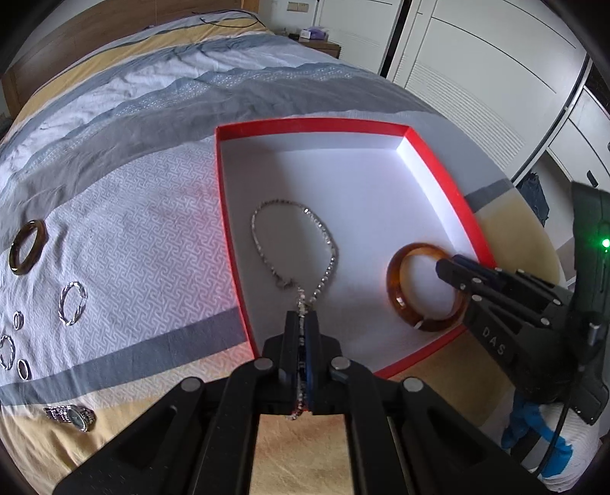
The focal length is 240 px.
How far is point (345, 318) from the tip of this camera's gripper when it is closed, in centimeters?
3.6

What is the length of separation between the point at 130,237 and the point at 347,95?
368mm

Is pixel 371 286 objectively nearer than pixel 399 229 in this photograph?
Yes

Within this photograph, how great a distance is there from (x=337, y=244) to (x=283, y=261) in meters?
0.04

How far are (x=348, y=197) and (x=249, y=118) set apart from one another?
153mm

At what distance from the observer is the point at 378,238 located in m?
0.18

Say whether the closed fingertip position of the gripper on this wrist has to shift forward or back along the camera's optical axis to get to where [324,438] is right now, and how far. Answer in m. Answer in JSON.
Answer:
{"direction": "back", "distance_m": 0.023}

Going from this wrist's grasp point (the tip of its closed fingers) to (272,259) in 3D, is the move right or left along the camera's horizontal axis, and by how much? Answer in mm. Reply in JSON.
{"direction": "left", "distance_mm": 20}

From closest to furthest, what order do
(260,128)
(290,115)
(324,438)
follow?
(324,438), (260,128), (290,115)

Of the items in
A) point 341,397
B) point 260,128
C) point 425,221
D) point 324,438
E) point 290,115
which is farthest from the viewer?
point 290,115

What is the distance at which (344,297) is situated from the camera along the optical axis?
0.516ft

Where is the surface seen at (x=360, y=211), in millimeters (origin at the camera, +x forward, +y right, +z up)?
(192, 50, 38)

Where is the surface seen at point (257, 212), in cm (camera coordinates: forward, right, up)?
(17.5, -3.4, 3.3)

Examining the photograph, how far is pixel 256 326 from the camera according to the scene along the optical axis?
5.40 inches

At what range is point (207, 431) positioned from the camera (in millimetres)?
55

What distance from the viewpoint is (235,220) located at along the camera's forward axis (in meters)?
0.17

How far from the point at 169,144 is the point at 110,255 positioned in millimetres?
137

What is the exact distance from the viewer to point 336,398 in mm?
67

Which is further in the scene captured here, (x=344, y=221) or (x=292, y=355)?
(x=344, y=221)

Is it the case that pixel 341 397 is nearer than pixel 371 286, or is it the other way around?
pixel 341 397

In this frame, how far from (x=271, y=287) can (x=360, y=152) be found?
0.17m

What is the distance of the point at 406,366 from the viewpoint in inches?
4.47

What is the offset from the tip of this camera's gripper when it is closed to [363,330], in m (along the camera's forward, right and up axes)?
(0.018, 0.042, -0.015)

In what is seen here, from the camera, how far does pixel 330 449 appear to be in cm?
10.4

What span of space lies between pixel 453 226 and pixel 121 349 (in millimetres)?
296

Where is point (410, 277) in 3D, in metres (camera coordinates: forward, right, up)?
(0.171, 0.086, -0.016)

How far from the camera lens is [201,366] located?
0.403 feet
